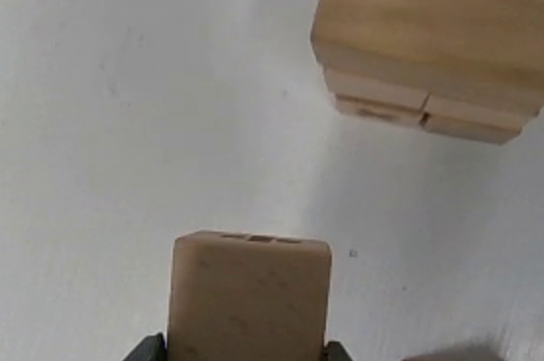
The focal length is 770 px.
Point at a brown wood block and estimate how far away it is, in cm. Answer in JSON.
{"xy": [248, 307], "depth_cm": 15.0}
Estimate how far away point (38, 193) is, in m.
0.298
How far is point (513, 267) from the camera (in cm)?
28.0
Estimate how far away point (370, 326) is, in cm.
28.7
